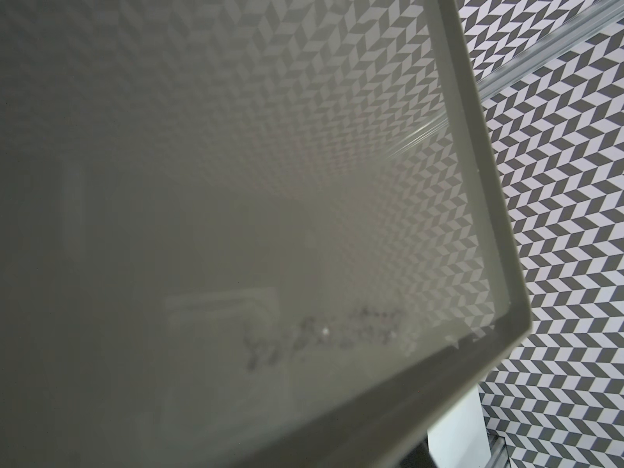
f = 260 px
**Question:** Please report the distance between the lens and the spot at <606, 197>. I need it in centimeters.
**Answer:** 44.2 cm.

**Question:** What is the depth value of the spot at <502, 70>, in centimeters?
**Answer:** 54.1 cm.

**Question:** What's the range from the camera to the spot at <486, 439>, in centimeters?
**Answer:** 49.8 cm.

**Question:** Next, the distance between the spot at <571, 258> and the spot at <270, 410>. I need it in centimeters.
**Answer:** 65.1 cm.

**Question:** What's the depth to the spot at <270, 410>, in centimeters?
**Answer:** 6.7 cm.

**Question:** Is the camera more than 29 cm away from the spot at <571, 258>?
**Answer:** Yes.

